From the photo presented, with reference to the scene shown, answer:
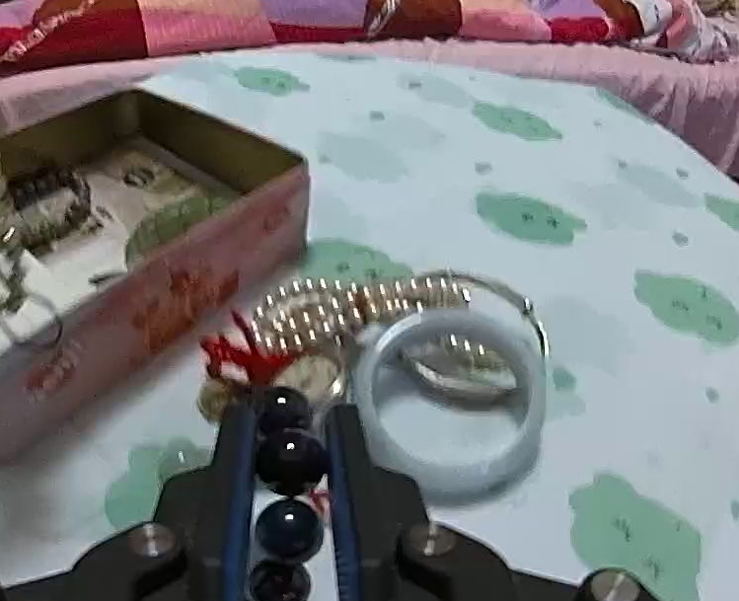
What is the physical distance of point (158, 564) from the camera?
0.072 m

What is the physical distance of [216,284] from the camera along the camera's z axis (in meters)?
0.255

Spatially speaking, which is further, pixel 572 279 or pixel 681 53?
pixel 681 53

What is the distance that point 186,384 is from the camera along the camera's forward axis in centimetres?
23.1

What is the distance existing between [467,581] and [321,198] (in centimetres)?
28.6

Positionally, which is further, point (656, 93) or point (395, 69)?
point (656, 93)

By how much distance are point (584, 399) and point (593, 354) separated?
28mm

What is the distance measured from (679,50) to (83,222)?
1.304 m

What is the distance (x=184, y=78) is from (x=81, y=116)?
0.146 m

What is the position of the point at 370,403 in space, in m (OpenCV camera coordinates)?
(0.001, 0.036, 0.213)

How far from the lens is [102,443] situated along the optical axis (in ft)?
0.668

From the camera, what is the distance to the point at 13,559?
15.9 cm

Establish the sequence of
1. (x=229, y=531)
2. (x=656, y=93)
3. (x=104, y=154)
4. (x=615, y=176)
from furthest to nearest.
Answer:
(x=656, y=93), (x=615, y=176), (x=104, y=154), (x=229, y=531)

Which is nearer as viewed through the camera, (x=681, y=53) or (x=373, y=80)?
(x=373, y=80)

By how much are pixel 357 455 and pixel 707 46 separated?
56.61 inches

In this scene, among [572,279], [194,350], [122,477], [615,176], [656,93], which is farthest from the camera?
[656,93]

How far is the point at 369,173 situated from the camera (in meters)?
0.362

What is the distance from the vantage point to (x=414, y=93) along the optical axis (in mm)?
448

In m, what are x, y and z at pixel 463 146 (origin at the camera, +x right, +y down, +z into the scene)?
(0.064, -0.102, 0.393)

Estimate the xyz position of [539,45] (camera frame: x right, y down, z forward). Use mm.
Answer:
(336, -475, 1050)

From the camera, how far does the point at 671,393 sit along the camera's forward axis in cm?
24.5

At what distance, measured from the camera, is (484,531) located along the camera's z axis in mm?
193

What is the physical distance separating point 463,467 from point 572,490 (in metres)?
0.045
